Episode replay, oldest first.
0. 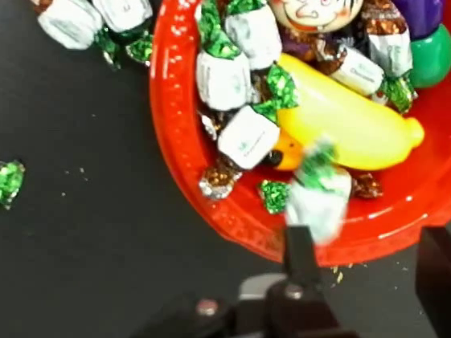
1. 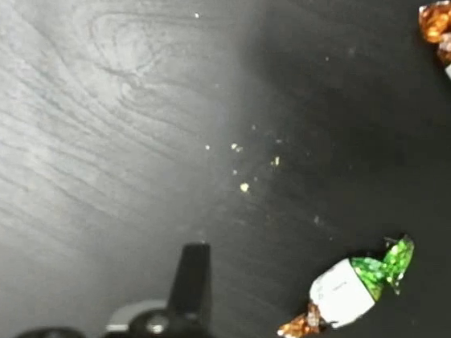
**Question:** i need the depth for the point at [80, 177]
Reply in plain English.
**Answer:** Depth: 0.236 m.

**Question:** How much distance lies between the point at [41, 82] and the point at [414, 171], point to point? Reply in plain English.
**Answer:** Straight line: 0.145 m.

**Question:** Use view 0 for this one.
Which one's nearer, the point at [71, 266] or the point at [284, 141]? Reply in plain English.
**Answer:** The point at [284, 141] is nearer.

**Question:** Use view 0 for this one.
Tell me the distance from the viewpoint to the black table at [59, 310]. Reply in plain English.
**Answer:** Close to 0.311 m.

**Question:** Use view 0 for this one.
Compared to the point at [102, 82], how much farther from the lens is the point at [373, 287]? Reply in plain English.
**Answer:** The point at [373, 287] sits 0.082 m further back.

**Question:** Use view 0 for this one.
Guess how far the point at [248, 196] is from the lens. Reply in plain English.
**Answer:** Its depth is about 0.258 m.

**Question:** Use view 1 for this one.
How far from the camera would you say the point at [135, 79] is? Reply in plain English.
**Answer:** Roughly 0.225 m from the viewpoint.

